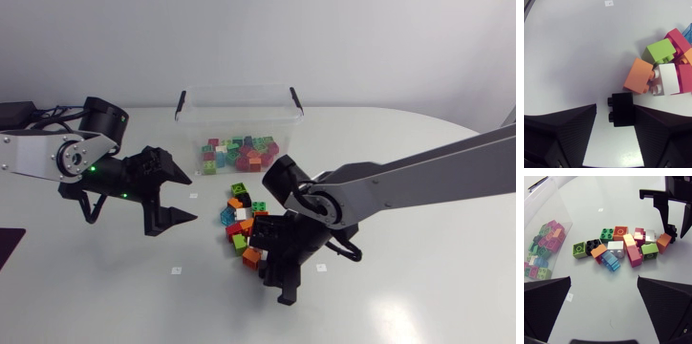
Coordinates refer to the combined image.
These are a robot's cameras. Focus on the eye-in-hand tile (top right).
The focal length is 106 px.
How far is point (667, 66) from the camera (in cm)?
10.0
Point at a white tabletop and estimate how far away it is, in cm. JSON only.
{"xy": [563, 55], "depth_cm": 14.0}
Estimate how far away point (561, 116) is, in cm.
6.8
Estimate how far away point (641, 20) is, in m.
0.148
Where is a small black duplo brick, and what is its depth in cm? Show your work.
Position in the image: (621, 112)
Endpoints: (612, 110), (634, 108)
Size in the image = sqrt((634 - 612)**2 + (110 - 108)**2) = 22 px
Actual size ~ 2.0 cm
Distance = focal length * actual size / size in the image = 106 * 2.0 / 22 = 9.6 cm
